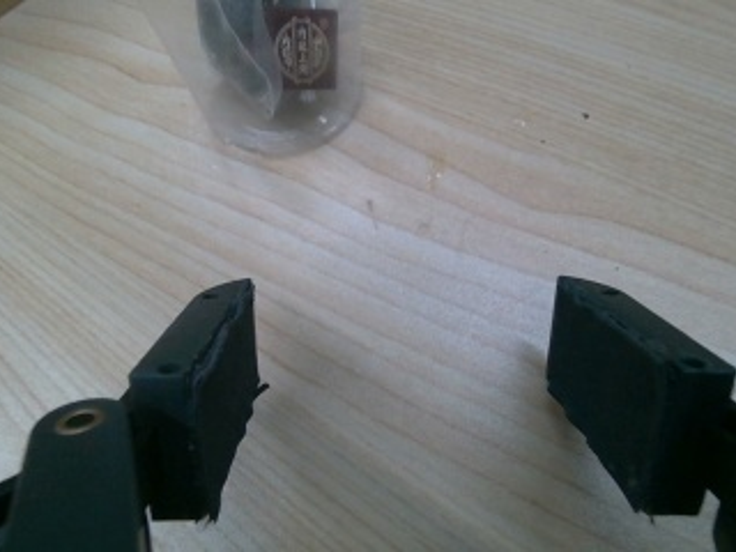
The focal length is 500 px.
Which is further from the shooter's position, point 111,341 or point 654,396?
point 111,341

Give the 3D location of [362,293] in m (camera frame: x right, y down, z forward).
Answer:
(-0.001, 0.004, 0.123)

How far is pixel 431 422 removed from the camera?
10.7 cm

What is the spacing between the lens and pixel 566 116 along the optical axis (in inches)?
5.71

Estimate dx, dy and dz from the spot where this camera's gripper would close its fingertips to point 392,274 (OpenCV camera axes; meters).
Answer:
(-0.001, -0.009, 0.012)

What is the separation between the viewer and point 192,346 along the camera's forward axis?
71 mm

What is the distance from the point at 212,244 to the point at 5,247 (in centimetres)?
6.0

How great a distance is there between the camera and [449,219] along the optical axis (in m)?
0.131

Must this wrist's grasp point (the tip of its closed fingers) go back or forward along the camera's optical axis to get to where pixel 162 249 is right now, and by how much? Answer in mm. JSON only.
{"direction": "forward", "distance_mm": 20}

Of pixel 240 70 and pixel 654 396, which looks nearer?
pixel 654 396

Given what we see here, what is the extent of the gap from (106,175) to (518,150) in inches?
4.73

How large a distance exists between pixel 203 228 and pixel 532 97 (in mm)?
103

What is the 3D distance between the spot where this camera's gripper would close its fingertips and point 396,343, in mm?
8

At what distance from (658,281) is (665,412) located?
0.063m

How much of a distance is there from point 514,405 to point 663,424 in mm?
43

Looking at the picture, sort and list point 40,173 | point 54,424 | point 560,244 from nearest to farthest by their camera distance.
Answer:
point 54,424 → point 560,244 → point 40,173

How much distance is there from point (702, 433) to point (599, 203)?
0.077m

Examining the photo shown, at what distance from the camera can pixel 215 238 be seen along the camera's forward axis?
13.3 cm

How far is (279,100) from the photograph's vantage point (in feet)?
0.418

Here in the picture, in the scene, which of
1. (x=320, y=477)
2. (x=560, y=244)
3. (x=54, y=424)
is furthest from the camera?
(x=560, y=244)

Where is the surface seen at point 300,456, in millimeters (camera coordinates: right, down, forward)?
(-14, 38, 105)

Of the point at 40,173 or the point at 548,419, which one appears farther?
the point at 40,173

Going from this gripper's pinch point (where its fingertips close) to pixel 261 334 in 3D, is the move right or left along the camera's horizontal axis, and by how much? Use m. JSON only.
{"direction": "left", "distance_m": 0.033}

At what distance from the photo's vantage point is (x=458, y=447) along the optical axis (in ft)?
0.341

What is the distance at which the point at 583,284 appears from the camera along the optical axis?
0.299ft

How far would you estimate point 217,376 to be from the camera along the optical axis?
7.2cm

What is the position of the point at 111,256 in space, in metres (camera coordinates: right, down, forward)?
(-0.069, -0.005, 0.133)
